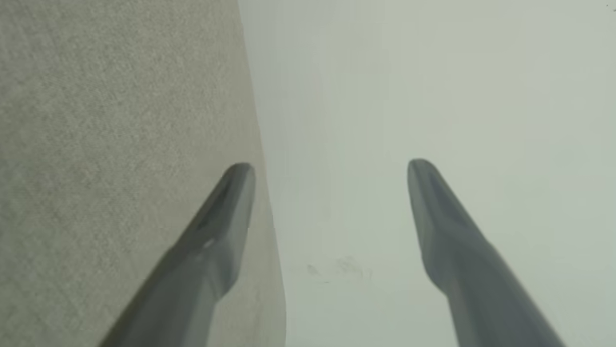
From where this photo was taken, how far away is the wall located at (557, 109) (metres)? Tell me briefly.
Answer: The wall located at (557, 109) lies at roughly 0.632 metres from the camera.
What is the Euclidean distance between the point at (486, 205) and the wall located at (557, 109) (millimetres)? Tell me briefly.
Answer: The Euclidean distance from the point at (486, 205) to the wall located at (557, 109) measures 248 millimetres.
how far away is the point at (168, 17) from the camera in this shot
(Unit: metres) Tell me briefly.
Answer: Seen from the camera, the point at (168, 17) lies at a depth of 0.233 metres.
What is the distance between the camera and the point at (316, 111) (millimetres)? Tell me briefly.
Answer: Seen from the camera, the point at (316, 111) lies at a depth of 704 millimetres.
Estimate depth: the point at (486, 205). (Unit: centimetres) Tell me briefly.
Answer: The point at (486, 205) sits 79.5 centimetres from the camera.
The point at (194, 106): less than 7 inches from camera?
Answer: no
